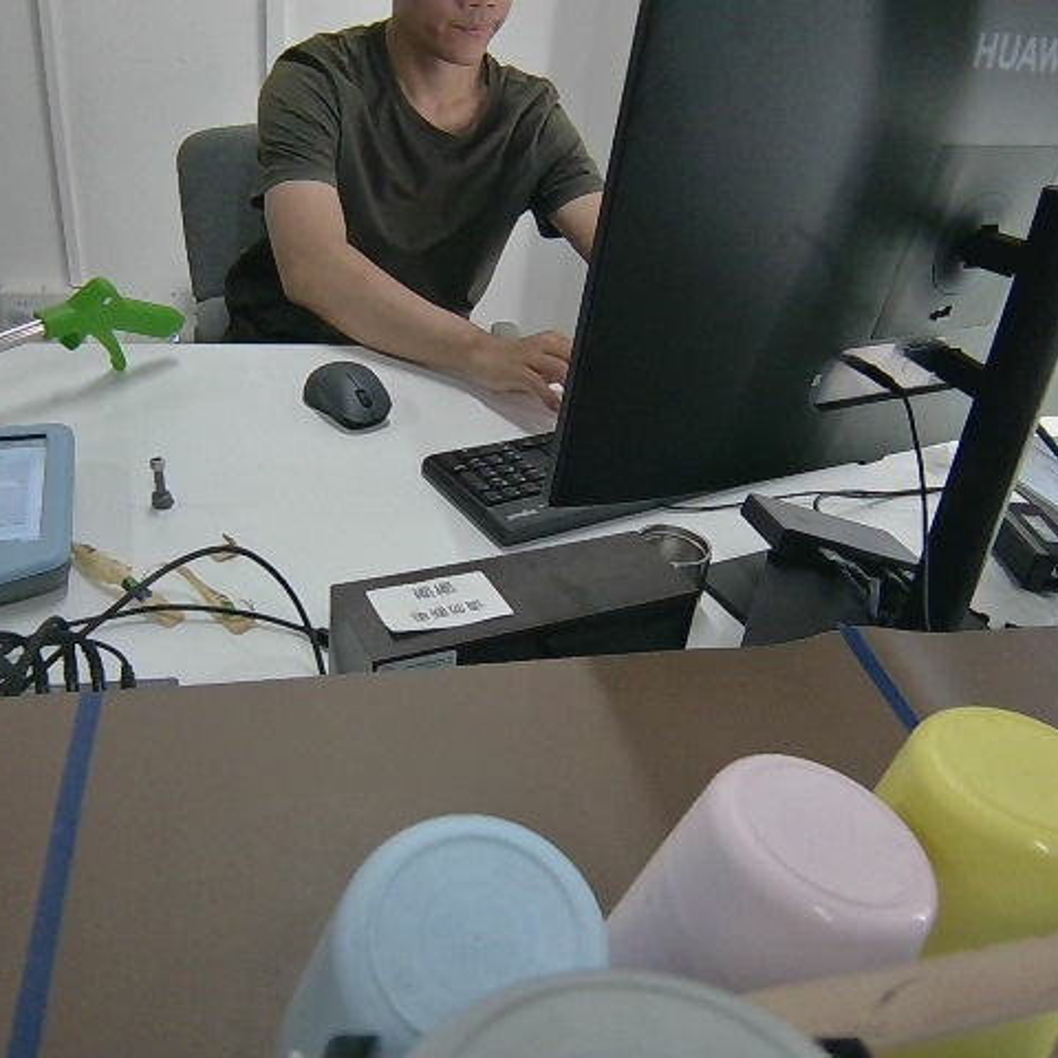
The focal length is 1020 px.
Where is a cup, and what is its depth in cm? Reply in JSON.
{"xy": [463, 909], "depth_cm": 20.8}
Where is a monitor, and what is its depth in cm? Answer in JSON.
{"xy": [810, 148], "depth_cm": 53.5}
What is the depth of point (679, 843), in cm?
24.5
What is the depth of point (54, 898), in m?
0.384
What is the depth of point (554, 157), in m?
1.393
